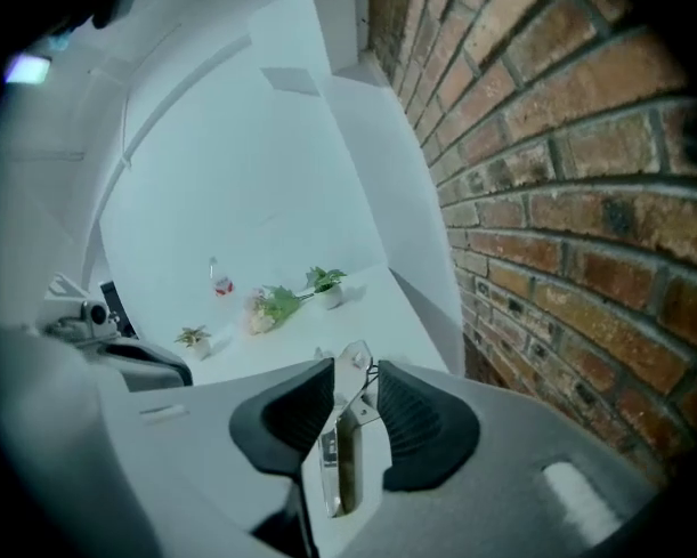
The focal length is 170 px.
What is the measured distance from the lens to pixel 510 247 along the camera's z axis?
22.2 centimetres

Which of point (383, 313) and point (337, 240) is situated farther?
point (337, 240)

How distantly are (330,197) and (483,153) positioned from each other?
0.48 m

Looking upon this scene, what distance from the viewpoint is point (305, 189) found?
1.910ft

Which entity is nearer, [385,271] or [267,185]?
[385,271]

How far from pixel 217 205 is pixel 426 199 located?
82.9 cm

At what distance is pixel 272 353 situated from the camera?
0.27m

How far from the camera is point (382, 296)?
324 mm

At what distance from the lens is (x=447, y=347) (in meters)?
0.58

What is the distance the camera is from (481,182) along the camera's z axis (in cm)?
23.4

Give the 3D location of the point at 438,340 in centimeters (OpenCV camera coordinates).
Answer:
(33.3, 23.0, 57.6)

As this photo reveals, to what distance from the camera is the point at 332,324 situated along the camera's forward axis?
0.30m

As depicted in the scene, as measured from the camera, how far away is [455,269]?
18.42 inches

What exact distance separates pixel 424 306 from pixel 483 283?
226 millimetres

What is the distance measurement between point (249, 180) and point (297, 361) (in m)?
0.70

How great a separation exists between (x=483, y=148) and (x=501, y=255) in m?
0.19

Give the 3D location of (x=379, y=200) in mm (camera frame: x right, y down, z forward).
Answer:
(87, -226, 464)

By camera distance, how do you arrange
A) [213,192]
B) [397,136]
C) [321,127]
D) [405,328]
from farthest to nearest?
[213,192], [321,127], [397,136], [405,328]

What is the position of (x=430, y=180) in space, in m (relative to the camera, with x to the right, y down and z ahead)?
(0.229, -0.277, 0.418)

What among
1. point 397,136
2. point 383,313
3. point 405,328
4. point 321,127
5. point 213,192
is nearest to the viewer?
point 405,328

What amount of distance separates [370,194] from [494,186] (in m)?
0.32

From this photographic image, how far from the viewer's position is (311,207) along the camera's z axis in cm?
59.8

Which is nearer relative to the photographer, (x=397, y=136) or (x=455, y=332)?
(x=397, y=136)
